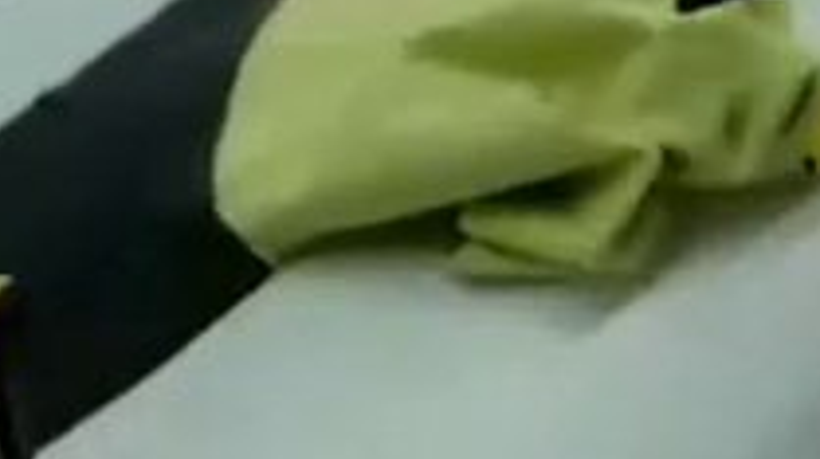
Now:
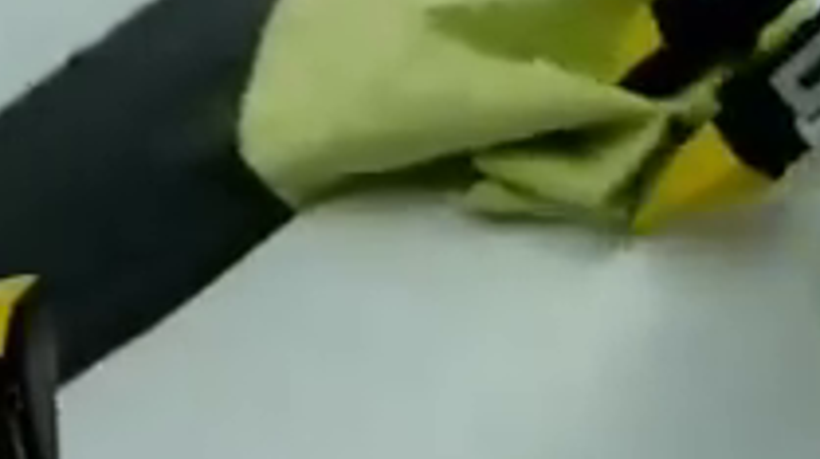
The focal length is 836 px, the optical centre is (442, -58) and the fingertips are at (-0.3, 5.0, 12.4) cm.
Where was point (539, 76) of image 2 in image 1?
[524, 120]
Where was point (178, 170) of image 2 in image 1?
[152, 223]
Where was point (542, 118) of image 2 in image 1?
[528, 166]
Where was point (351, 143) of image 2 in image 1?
[330, 194]
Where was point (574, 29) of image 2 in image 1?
[558, 72]
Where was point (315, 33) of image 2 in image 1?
[291, 77]
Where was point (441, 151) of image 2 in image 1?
[424, 204]
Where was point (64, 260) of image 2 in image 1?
[37, 309]
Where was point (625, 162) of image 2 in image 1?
[615, 212]
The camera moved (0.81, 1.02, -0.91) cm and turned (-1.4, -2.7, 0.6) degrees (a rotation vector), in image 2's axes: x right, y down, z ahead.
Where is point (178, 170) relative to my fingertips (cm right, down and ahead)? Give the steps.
In image 1: (152, 223)
Lens distortion: too large to triangulate
Depth: about 29.2 cm
Right of the camera: about -9.8 cm
Down from the camera: about 8.5 cm
From the fingertips = (right, down, depth) - fingertips = (-9.8, 8.5, 29.2) - (-0.3, 5.0, 12.4) = (-9.5, 3.5, 16.8) cm
If I closed now, would that point be between the fingertips? no
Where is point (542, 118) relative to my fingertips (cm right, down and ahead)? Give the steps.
In image 1: (528, 166)
Lens distortion: too large to triangulate
Depth: about 27.6 cm
Right of the camera: about 3.4 cm
Down from the camera: about 6.0 cm
From the fingertips = (right, down, depth) - fingertips = (3.4, 6.0, 27.6) - (-0.3, 5.0, 12.4) = (3.7, 1.0, 15.2) cm
If I closed now, would that point be between the fingertips? no
